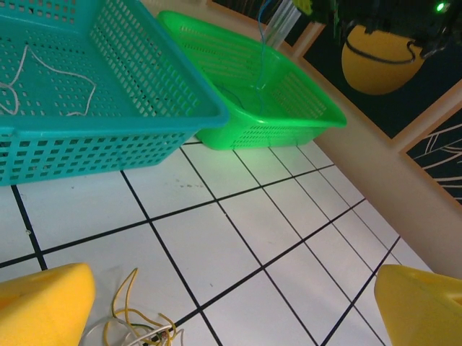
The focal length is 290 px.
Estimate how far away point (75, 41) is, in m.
0.428
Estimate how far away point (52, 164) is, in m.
0.236
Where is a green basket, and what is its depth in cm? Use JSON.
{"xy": [289, 111], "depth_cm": 67.0}
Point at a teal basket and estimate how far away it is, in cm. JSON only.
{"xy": [153, 101], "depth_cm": 36.3}
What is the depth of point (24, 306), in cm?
6.5
